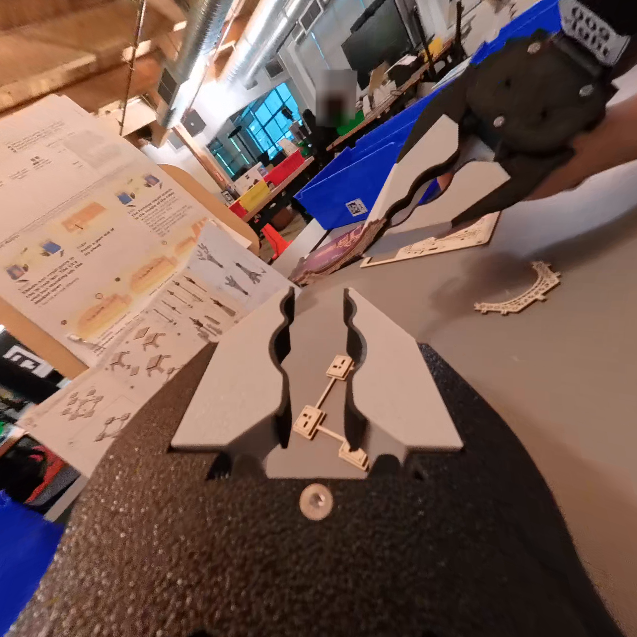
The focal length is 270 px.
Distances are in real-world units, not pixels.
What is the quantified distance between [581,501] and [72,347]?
0.511 m

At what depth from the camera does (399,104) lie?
10.818ft

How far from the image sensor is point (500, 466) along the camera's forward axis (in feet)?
0.195

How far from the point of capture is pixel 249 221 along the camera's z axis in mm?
1945

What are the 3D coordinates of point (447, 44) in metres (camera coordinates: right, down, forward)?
(1.707, -3.632, 3.549)

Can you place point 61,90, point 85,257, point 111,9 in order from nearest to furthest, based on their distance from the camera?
point 85,257, point 111,9, point 61,90

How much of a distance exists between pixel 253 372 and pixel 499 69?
22.9 cm

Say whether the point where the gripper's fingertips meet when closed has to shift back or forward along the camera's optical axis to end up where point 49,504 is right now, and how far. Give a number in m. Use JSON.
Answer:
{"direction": "forward", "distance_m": 1.622}

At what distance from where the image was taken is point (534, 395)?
0.152 meters

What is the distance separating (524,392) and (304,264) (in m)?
0.400

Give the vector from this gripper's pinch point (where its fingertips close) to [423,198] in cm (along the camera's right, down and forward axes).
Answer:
(16.3, -17.3, 26.5)

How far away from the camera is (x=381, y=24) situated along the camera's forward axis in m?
4.160

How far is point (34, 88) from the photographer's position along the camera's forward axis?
12.042 feet

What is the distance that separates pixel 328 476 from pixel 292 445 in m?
0.049

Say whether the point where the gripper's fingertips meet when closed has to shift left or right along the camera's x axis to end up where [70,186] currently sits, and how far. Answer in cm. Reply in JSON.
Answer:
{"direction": "left", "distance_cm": 38.3}

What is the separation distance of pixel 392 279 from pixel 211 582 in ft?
1.025

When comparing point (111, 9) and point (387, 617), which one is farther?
point (111, 9)

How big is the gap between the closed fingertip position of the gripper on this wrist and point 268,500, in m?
0.114

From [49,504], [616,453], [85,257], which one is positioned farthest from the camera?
[49,504]

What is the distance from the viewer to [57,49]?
3111mm

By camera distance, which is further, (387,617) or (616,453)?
(616,453)

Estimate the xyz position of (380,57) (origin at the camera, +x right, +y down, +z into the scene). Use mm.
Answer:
(942, -3999, 4090)

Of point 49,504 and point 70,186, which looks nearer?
point 70,186

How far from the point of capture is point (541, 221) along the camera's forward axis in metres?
0.245

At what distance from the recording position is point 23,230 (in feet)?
1.252

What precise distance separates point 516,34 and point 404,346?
26.64 inches

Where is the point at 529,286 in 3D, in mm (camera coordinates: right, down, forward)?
(161, -24, 204)
